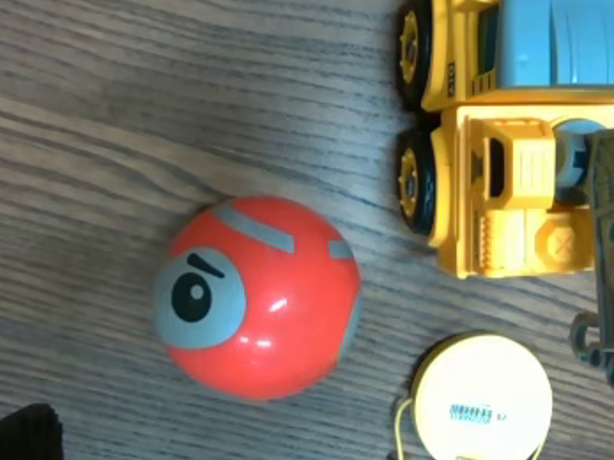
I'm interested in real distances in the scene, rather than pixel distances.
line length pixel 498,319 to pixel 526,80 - 10 cm.
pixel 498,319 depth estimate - 20 cm.
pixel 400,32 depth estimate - 19 cm.
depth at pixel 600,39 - 13 cm.
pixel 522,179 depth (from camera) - 13 cm.
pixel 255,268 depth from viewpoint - 14 cm.
